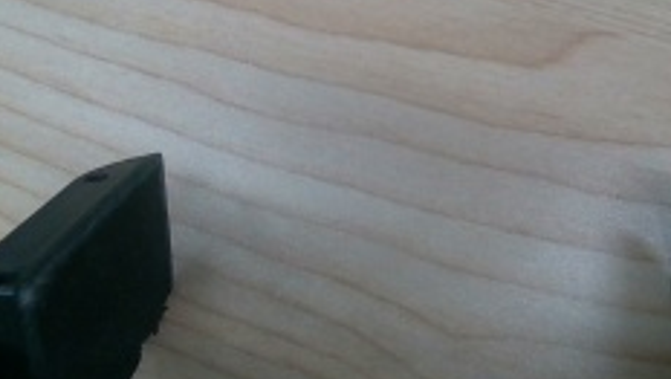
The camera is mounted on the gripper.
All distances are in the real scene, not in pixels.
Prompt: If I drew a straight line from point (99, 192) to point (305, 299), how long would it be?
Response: 1.6 inches.

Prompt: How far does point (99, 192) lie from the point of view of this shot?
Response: 3.1 inches.

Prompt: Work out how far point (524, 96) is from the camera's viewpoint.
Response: 4.7 inches.

